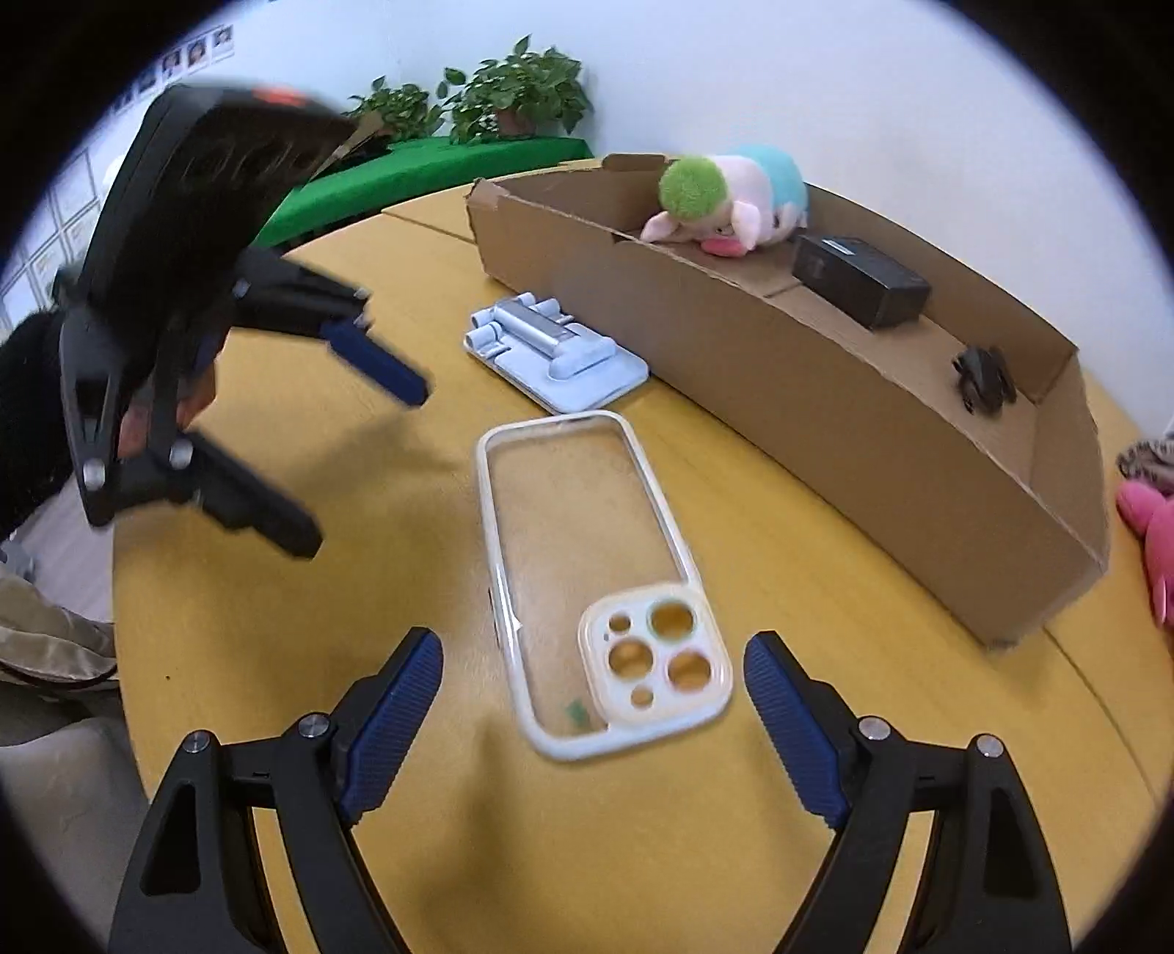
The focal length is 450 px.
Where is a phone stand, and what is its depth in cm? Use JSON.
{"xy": [558, 360], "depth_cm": 22.2}
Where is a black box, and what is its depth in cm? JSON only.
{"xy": [859, 279], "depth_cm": 28.5}
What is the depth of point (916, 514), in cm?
15.2
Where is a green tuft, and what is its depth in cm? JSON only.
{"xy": [693, 186], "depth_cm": 28.8}
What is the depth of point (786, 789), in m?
0.124
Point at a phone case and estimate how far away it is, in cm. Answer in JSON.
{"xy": [595, 588], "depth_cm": 17.1}
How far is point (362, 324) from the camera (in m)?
0.171
